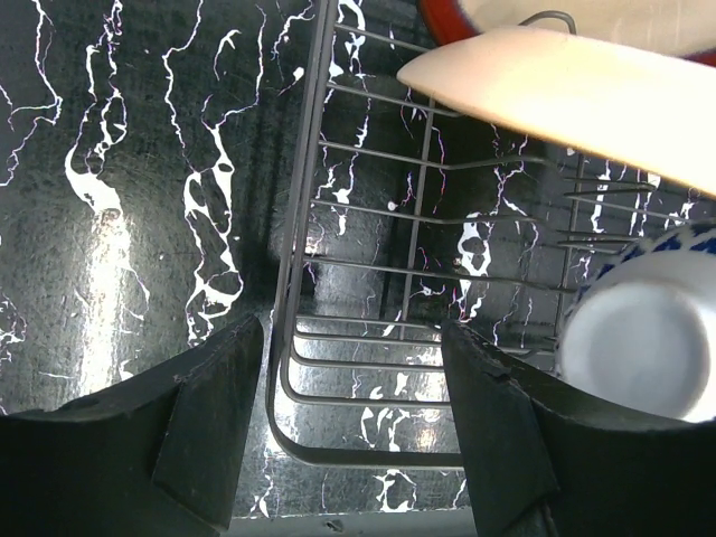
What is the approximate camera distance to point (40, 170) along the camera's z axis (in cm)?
20.5

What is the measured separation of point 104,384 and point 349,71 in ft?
0.70

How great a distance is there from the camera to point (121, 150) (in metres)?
0.21

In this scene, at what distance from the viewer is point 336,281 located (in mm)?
256

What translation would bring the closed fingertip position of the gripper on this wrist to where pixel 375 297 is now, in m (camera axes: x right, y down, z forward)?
(0.011, -0.005, 0.115)

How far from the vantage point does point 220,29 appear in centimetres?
22.2

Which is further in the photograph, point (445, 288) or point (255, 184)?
point (445, 288)

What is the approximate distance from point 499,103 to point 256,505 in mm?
249

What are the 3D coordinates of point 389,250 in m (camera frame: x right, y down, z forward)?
(0.018, -0.014, 0.264)

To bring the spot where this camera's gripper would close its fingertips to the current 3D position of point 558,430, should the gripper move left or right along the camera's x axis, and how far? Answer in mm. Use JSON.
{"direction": "right", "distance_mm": 33}

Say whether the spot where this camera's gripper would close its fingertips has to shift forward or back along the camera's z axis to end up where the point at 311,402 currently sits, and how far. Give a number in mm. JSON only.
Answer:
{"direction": "forward", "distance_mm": 102}

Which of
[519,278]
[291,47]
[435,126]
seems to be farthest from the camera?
[519,278]

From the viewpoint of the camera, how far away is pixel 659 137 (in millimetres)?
110

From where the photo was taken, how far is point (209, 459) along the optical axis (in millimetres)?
96

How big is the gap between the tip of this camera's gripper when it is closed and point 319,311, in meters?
0.11

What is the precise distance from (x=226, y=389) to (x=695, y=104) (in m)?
0.14

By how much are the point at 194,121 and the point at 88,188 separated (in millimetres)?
61

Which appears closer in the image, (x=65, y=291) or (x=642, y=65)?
(x=642, y=65)

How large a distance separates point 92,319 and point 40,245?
0.04 metres

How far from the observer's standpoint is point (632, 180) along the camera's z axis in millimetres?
315

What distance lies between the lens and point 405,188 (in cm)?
26.2

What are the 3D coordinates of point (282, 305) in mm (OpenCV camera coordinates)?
(-43, 18, 243)

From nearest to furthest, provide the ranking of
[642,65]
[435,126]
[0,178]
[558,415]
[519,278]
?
[558,415] < [642,65] < [0,178] < [435,126] < [519,278]

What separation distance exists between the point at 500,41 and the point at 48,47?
203mm

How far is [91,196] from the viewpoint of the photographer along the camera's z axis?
0.21 m

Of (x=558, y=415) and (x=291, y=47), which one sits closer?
(x=558, y=415)

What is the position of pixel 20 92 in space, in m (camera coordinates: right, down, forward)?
(-0.157, -0.084, 0.200)
